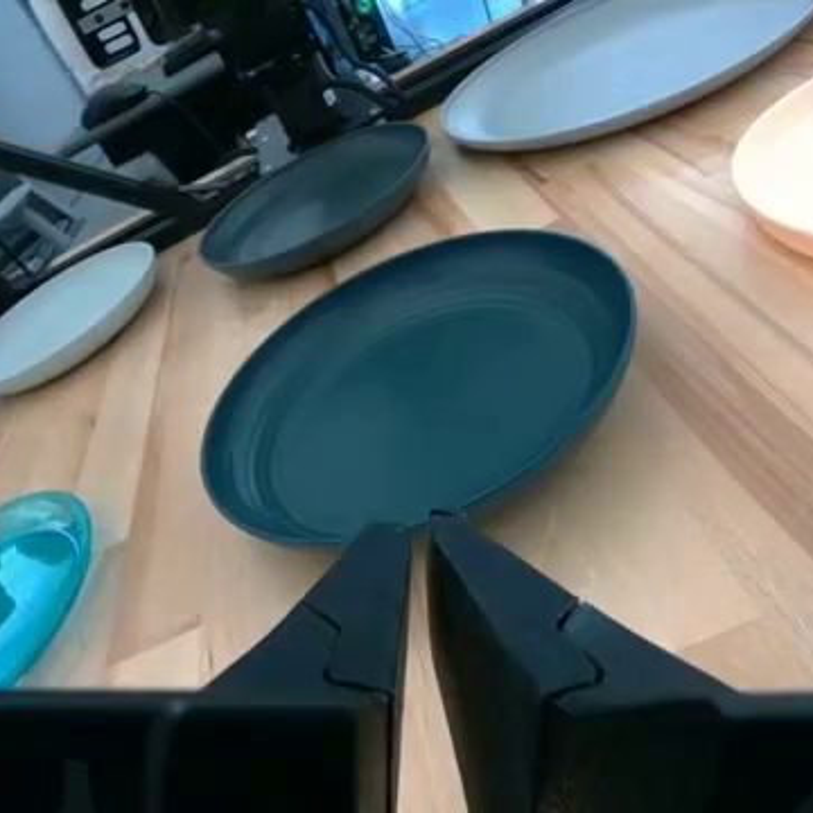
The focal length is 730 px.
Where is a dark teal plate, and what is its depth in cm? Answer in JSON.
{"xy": [436, 376], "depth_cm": 34.8}
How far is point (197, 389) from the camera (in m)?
0.468
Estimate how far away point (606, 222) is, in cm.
39.9
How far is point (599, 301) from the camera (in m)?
0.317
